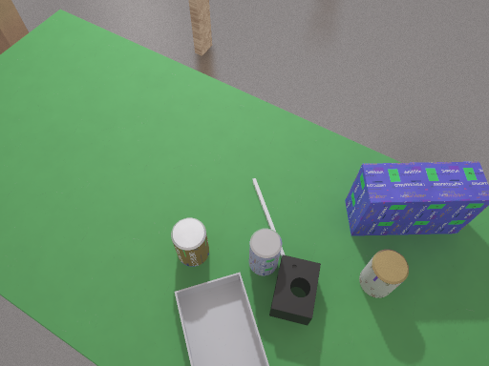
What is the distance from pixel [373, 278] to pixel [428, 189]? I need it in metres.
0.218
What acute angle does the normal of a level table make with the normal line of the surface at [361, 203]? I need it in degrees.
90
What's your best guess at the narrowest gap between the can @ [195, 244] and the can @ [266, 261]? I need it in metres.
0.093
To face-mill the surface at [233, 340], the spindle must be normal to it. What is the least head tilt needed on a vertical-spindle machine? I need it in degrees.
0
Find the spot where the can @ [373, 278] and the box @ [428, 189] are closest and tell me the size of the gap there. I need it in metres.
0.076
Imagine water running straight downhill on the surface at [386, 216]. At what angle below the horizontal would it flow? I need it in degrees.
90
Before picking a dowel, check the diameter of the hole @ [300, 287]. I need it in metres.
0.042
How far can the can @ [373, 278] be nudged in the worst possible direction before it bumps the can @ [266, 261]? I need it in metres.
0.185
